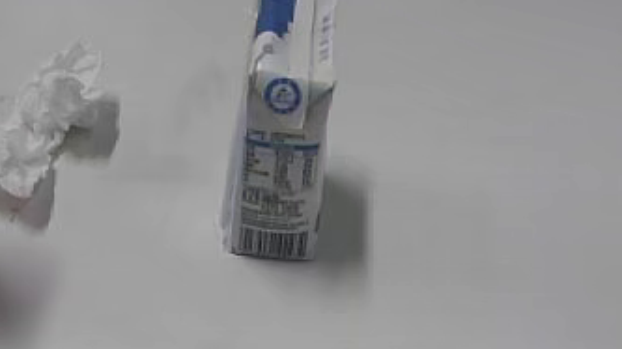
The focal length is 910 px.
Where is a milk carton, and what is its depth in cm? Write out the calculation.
Location: (284, 125)
Opposite edges: (240, 115), (325, 127)
Size in the image = sqrt((325 - 240)**2 + (127 - 115)**2) = 86 px
True size ~ 3.4 cm
Depth = focal length * true size / size in the image = 910 * 3.4 / 86 = 36.0 cm
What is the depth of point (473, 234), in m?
0.44
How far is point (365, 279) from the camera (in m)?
0.42
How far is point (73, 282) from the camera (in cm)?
40.6
